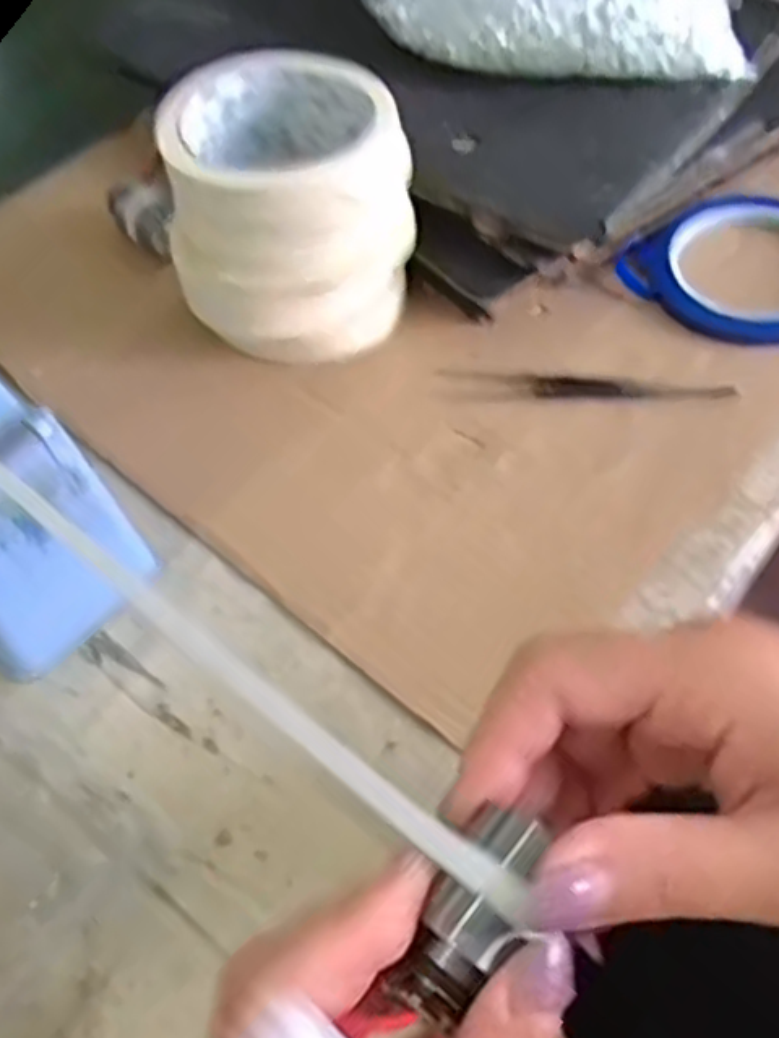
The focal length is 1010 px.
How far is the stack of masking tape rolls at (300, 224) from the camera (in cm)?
45.6
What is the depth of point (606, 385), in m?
0.453
